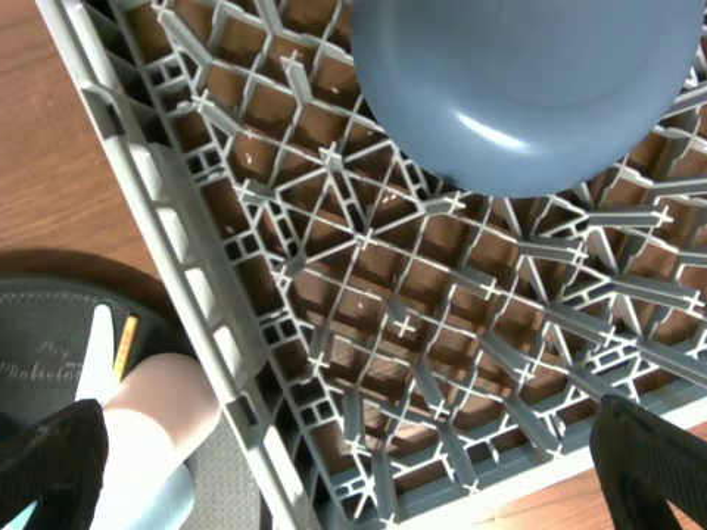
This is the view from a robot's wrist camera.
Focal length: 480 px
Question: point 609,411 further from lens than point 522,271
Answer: Nope

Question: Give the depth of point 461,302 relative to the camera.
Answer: 36.2 centimeters

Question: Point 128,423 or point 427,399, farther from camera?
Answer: Point 427,399

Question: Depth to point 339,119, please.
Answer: 34.5 centimeters

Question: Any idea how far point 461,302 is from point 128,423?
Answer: 23.9 centimeters

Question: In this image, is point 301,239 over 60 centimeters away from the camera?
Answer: Nope

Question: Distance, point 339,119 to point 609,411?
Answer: 29.2 centimeters

